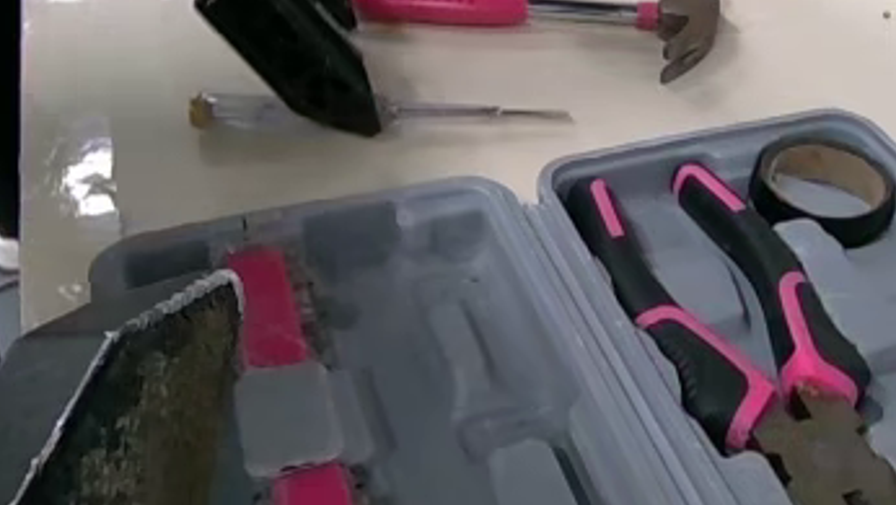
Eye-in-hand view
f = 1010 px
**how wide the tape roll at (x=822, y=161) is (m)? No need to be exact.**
I'd say 0.04 m.

